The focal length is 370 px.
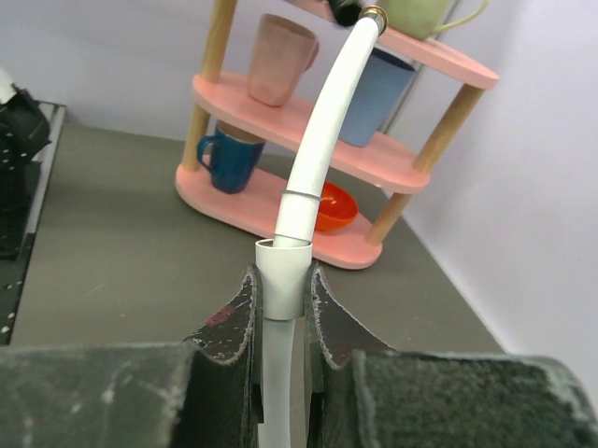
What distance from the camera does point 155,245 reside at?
0.531 metres

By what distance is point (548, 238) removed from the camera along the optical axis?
60.9 cm

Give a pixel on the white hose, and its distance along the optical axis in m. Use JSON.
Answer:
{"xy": [308, 177], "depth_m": 0.148}

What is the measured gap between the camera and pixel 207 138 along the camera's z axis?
1.827 ft

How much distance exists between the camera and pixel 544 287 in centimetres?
60.8

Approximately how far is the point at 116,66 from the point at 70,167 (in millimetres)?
238

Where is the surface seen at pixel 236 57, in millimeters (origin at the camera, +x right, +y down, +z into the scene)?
(-128, -352, 754)

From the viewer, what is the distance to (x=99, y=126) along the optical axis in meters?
0.762

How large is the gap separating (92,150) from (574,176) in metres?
0.814

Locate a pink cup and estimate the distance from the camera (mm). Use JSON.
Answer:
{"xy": [280, 61], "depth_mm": 519}

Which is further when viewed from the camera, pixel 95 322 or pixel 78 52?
pixel 78 52

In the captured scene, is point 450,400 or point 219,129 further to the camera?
point 219,129

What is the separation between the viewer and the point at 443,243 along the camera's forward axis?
2.617 feet

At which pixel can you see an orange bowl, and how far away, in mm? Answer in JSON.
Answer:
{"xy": [334, 207], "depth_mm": 664}

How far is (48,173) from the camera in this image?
56.2 cm

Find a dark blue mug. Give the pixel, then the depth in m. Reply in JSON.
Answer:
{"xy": [229, 154], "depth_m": 0.580}

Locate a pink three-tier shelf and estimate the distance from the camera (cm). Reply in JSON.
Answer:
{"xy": [411, 163], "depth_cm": 59.7}

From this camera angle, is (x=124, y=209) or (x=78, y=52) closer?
(x=124, y=209)

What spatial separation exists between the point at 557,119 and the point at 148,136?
75.5 cm

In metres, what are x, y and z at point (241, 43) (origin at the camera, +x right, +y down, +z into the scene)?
(-0.116, -0.373, 0.738)

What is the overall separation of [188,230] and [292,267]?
46.9cm

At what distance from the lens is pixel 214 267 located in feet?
1.766
